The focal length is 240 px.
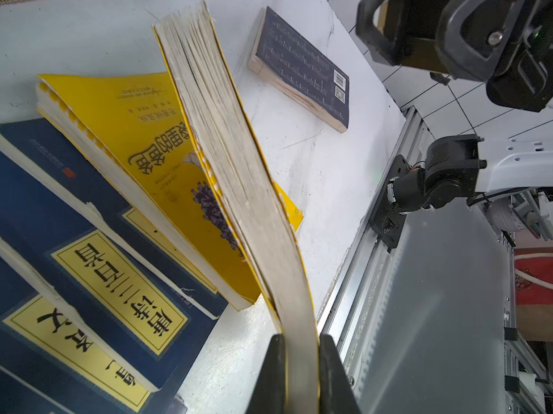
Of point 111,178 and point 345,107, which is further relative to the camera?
point 345,107

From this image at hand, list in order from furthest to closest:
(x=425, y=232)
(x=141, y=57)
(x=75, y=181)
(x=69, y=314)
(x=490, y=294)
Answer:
(x=490, y=294)
(x=425, y=232)
(x=141, y=57)
(x=75, y=181)
(x=69, y=314)

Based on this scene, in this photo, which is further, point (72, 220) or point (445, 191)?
point (445, 191)

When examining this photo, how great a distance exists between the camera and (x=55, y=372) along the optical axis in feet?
0.499

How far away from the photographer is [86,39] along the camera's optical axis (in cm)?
25.2

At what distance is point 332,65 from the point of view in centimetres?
44.2

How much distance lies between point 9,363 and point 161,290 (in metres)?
0.076

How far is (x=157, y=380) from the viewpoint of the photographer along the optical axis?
17.5 centimetres

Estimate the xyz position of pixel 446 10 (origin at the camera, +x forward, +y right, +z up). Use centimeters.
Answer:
(11.5, 8.5, 9.3)

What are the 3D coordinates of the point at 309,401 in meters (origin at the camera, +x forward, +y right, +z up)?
(0.073, 0.010, -0.055)

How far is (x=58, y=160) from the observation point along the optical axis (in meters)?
0.184

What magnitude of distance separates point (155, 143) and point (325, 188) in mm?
238

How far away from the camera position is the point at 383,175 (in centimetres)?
46.1

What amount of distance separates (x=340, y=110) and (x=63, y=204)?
1.249 ft

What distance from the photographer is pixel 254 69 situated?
0.349 m

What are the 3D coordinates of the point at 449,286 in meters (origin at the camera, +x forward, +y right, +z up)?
(0.482, 0.366, -0.157)

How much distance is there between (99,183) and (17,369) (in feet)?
0.358

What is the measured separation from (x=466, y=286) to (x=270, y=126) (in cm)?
55.4

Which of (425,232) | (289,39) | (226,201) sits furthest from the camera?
(425,232)

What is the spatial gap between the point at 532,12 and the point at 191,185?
0.256 meters

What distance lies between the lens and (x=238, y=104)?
92 millimetres

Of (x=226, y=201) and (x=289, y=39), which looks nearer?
(x=226, y=201)

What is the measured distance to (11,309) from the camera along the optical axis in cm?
15.2
